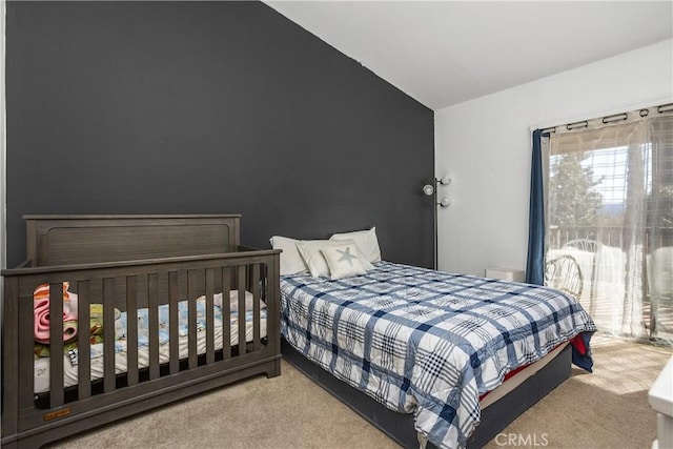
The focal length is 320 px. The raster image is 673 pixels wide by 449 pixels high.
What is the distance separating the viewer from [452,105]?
167 inches

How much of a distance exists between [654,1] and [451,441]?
3216 millimetres

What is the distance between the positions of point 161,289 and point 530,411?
249 cm

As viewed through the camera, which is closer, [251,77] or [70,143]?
[70,143]

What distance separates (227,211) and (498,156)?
10.1ft

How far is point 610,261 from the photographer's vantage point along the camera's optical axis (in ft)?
9.69

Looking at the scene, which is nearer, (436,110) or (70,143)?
(70,143)

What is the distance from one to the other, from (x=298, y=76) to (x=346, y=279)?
6.82ft

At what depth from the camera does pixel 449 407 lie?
1314mm

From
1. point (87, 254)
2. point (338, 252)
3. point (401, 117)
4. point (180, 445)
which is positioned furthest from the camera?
point (401, 117)

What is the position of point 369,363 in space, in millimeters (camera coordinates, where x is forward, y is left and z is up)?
(1681, -172, -719)

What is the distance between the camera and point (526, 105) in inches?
138

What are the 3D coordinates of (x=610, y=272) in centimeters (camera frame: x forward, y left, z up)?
(296, -250, -44)

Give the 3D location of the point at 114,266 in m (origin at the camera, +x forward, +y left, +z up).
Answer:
(1.67, 1.15, -0.22)

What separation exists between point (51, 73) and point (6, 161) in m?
0.63

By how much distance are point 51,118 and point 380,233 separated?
3122 millimetres

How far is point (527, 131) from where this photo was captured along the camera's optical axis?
138 inches

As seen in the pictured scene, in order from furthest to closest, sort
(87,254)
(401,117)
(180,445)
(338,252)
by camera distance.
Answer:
(401,117)
(338,252)
(87,254)
(180,445)

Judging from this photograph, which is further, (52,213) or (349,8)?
(349,8)

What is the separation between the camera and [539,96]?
340cm

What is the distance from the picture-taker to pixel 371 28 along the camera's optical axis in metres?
3.11

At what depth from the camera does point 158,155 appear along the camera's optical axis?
2.50 meters

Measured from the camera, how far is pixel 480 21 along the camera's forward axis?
108 inches
